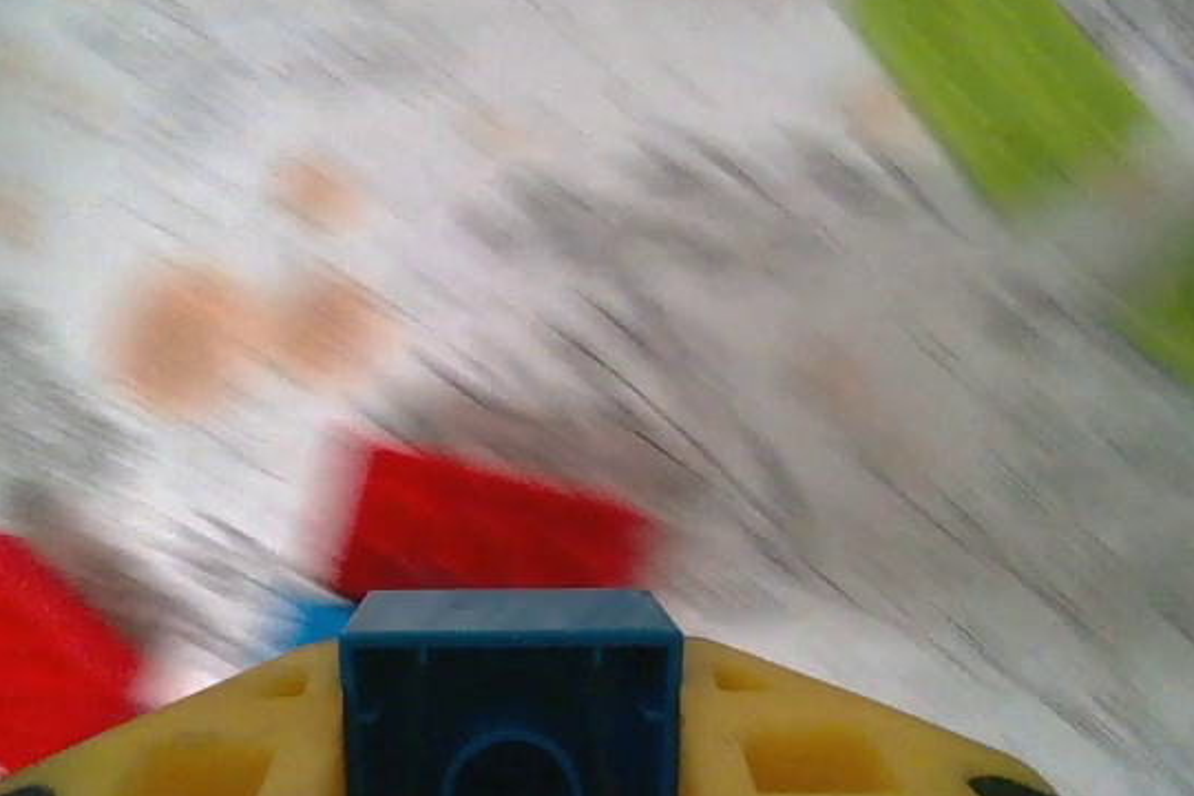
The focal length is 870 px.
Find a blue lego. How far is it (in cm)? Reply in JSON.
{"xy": [514, 713], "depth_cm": 7.7}
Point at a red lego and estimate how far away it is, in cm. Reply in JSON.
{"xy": [36, 675], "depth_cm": 19.3}
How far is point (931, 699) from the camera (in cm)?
16.0
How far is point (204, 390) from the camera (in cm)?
22.3
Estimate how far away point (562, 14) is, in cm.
21.8
